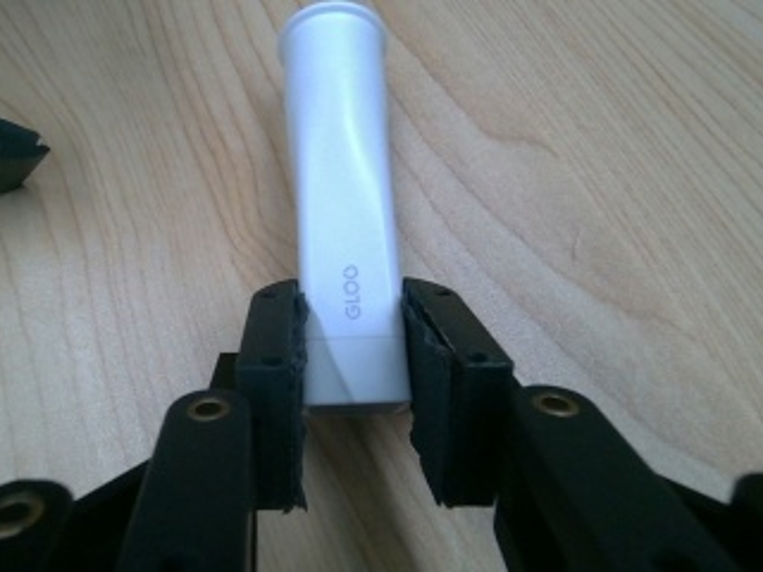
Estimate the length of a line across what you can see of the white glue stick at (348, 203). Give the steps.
True size ≈ 1.6 cm
Edges: (296, 207), (391, 201)
Size in the image = √((391 − 296)² + (207 − 201)²) = 95 px
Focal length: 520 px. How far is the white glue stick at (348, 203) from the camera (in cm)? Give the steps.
Depth = focal length × true size ÷ size in the image = 520 × 1.6 ÷ 95 = 8.8 cm
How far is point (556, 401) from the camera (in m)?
0.065
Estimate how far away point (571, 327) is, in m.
0.114
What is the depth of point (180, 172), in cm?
13.0
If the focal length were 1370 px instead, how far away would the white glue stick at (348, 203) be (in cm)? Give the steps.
Depth = focal length × true size ÷ size in the image = 1370 × 1.6 ÷ 95 = 23.1 cm
